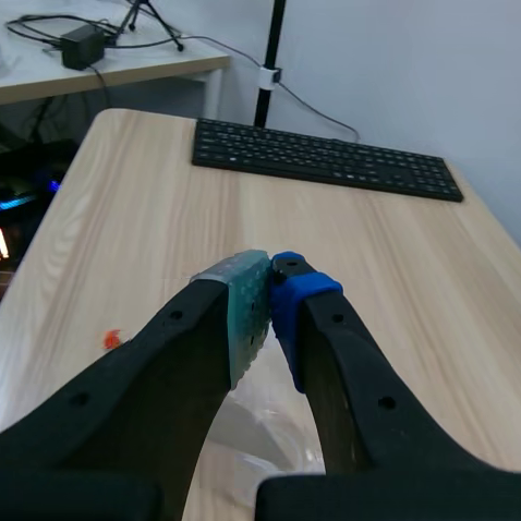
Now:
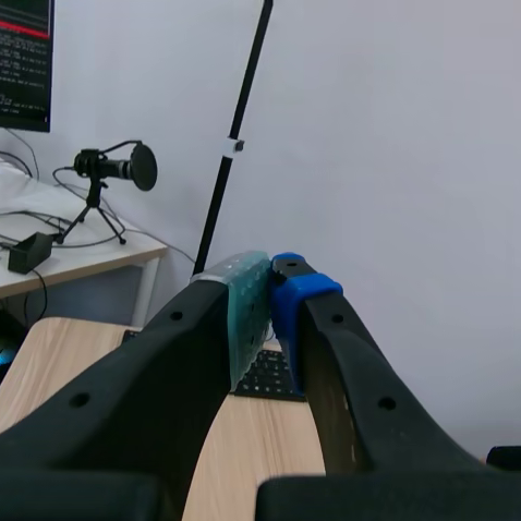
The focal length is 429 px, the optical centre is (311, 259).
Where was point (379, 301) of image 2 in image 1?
[491, 83]
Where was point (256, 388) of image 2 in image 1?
[349, 178]
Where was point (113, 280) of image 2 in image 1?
[176, 101]
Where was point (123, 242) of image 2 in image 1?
[181, 48]
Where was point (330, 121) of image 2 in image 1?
out of view
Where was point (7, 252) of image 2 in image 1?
[59, 51]
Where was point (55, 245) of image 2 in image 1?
[107, 46]
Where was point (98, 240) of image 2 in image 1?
[155, 42]
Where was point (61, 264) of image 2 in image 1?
[118, 64]
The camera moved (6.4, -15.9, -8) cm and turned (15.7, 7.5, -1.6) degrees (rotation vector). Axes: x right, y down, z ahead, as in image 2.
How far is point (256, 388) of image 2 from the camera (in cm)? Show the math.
Same point in image 1: (349, 178)
Lens distortion: small
With the camera's turn undone = (349, 178) rotated by (-15.7, -7.5, 1.6) degrees = (293, 297)
Disparity in y = 297 - 388 = -91 px
Pixels from centre = 297 - 259 = 38 px
Depth = (focal length * move down - pixels from centre * move ahead) / disparity = (429 * (-15.9) - 38 * (-8)) / (-91) = (-6821.1 - (-304)) / (-91) = -6517.1 / (-91) = 71.6 cm
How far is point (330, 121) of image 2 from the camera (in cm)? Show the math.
Same point in image 1: out of view, so can't triangulate
Estimated depth: about 80.7 cm
